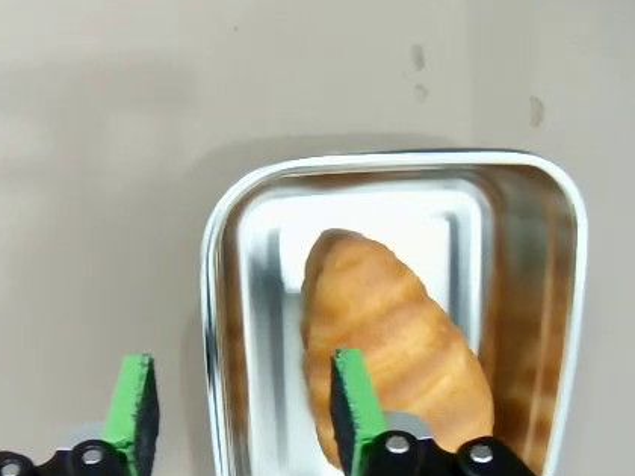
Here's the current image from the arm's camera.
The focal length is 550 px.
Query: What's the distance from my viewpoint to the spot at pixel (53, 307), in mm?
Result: Around 207 millimeters.
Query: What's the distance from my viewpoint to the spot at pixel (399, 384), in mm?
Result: Around 190 millimeters.
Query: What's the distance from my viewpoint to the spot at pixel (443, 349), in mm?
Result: Around 197 millimeters.
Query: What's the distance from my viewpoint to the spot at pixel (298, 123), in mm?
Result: Around 209 millimeters.
